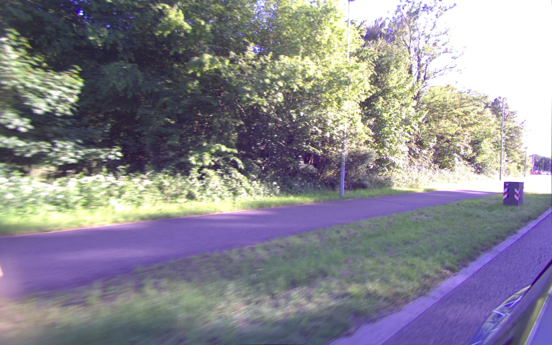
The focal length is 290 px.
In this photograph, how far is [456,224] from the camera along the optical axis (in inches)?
311

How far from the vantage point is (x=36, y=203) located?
21.2 ft

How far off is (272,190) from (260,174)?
164 cm

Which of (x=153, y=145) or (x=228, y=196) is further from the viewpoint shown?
(x=153, y=145)

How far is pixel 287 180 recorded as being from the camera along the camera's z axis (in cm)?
1240

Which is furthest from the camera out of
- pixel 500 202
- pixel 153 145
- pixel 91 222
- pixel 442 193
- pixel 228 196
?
pixel 442 193

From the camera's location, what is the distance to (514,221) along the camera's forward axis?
8.13 metres

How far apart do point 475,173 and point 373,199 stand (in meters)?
26.1

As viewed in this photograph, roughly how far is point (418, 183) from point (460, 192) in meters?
2.69

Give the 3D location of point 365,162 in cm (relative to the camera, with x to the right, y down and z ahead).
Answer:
(568, -36, 1732)

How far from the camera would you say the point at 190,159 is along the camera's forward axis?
8692mm

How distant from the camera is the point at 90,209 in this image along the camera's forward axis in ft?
22.9

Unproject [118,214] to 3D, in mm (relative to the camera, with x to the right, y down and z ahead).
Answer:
(-3721, 1036, 6877)

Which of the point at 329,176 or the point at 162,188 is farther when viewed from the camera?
the point at 329,176

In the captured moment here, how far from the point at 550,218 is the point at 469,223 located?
372cm

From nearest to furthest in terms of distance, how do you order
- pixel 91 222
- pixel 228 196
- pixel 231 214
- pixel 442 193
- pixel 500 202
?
pixel 91 222 < pixel 231 214 < pixel 228 196 < pixel 500 202 < pixel 442 193

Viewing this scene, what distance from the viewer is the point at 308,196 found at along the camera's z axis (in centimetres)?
1166

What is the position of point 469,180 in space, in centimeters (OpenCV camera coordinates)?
(1785, 98, 2585)

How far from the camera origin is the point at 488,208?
37.0 feet

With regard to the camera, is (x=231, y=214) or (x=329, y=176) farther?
(x=329, y=176)

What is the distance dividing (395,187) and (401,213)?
884 cm

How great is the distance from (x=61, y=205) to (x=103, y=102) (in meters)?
5.90

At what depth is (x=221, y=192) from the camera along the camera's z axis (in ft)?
32.2
